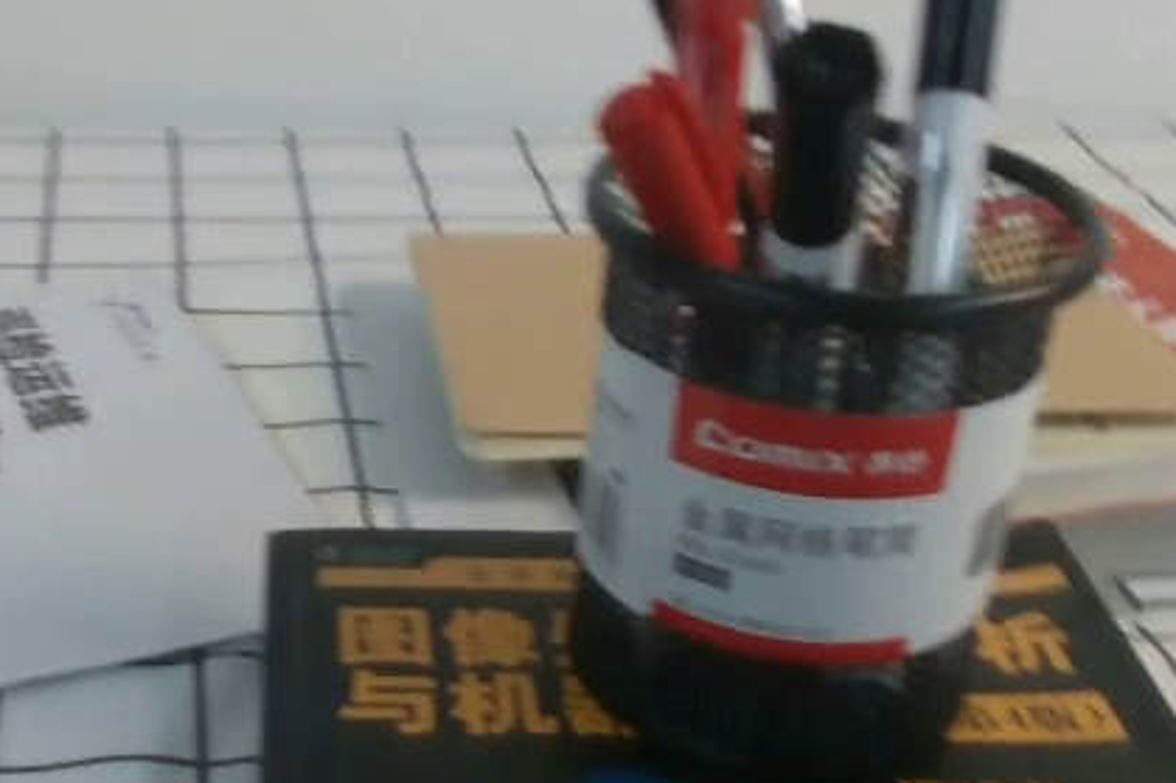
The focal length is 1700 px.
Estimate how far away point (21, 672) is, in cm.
40.4
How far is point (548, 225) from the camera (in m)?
0.641
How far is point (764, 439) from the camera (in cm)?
29.0
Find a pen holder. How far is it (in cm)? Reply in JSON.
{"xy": [804, 467], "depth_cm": 29.1}
